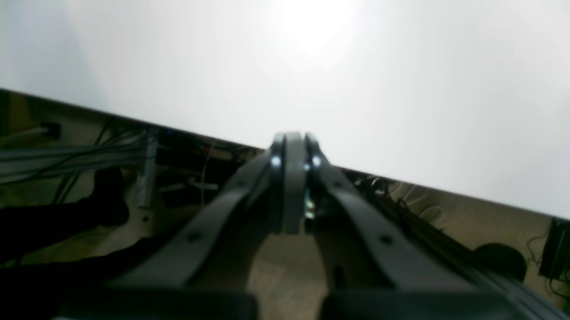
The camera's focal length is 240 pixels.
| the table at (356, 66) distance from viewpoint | 16cm. |
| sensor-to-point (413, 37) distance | 15cm. |
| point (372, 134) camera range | 16cm. |
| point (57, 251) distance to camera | 98cm. |
